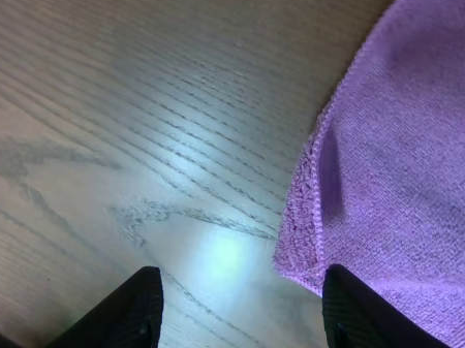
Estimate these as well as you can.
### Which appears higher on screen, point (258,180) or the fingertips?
point (258,180)

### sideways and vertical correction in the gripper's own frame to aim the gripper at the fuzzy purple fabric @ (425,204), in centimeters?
right: 9.5 cm; down: 2.0 cm

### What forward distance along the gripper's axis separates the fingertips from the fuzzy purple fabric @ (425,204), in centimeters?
7.0 cm

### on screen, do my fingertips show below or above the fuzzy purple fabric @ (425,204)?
below

